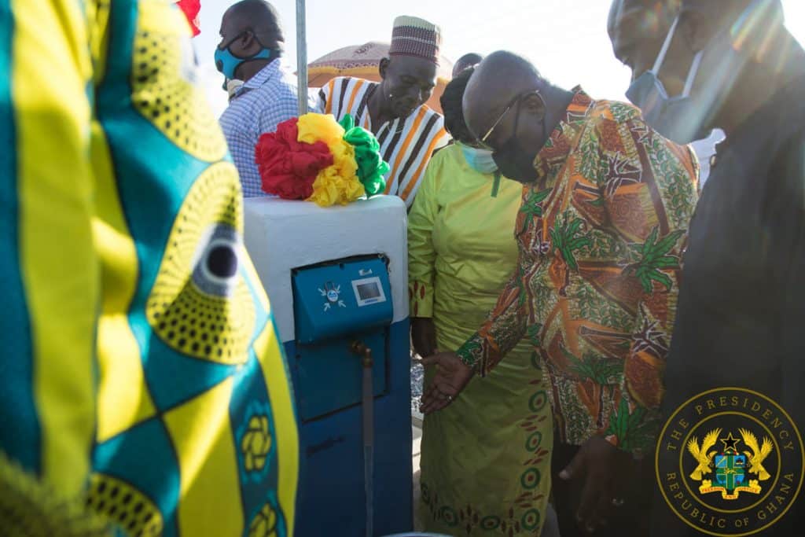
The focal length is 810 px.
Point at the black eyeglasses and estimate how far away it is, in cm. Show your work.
Pixel: (503, 115)
Edge pixels: (479, 145), (533, 90)
Size in pixels = √((533 - 479)² + (145 - 90)²) = 77 px
True size ≈ 17.4 cm
Depth = focal length × true size / size in pixels = 810 × 17.4 / 77 = 183.0 cm
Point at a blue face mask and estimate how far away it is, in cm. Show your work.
Pixel: (235, 61)
Edge pixels: (215, 62), (278, 52)
Size in pixels = √((278 - 215)² + (62 - 52)²) = 64 px
True size ≈ 20.3 cm
Depth = focal length × true size / size in pixels = 810 × 20.3 / 64 = 256.9 cm
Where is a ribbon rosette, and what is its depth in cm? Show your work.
Pixel: (320, 160)
Edge pixels: (255, 156), (387, 167)
Size in pixels = √((387 - 255)² + (167 - 156)²) = 132 px
True size ≈ 31.0 cm
Depth = focal length × true size / size in pixels = 810 × 31.0 / 132 = 190.2 cm
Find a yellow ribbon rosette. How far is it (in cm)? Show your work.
Pixel: (341, 166)
Edge pixels: (316, 113), (344, 204)
Size in pixels = √((344 - 316)² + (204 - 113)²) = 95 px
True size ≈ 22.2 cm
Depth = focal length × true size / size in pixels = 810 × 22.2 / 95 = 189.3 cm
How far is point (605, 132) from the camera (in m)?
1.667
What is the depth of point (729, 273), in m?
1.384
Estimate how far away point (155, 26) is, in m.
0.913
